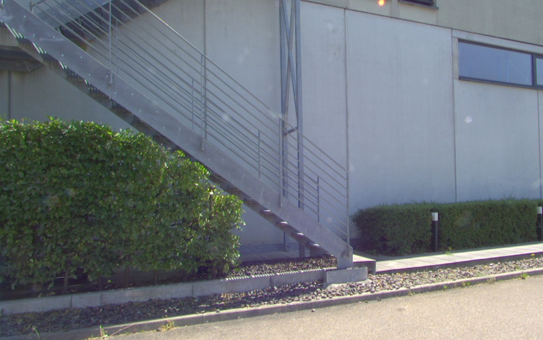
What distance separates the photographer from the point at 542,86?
10314mm

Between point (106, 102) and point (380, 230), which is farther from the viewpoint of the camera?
point (380, 230)

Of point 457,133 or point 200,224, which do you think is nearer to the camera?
point 200,224

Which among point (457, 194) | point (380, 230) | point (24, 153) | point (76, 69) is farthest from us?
point (457, 194)

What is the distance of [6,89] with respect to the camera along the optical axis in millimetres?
6658

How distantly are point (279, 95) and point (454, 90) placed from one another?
4.35m

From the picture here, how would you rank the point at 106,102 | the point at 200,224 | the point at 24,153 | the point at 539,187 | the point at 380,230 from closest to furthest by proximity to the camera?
1. the point at 24,153
2. the point at 200,224
3. the point at 106,102
4. the point at 380,230
5. the point at 539,187

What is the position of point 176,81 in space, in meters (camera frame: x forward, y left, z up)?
(6.26, 1.38, 1.25)

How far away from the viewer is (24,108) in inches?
264

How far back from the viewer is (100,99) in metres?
5.85

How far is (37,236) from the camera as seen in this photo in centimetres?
478

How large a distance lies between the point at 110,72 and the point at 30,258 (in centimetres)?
239

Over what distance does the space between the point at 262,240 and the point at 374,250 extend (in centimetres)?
211

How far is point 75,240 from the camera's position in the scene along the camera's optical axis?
4.68m

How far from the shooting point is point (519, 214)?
26.6 feet

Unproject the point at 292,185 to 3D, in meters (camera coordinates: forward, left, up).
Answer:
(6.68, -0.35, -0.25)

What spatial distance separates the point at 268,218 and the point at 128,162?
2.40m

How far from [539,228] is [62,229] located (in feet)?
29.2

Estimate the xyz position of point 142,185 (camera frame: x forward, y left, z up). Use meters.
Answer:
(4.88, 1.46, -0.17)

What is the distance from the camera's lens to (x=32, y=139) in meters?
4.65

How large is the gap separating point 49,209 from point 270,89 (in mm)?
4402

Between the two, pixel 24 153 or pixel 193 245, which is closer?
pixel 24 153

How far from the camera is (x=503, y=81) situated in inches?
387
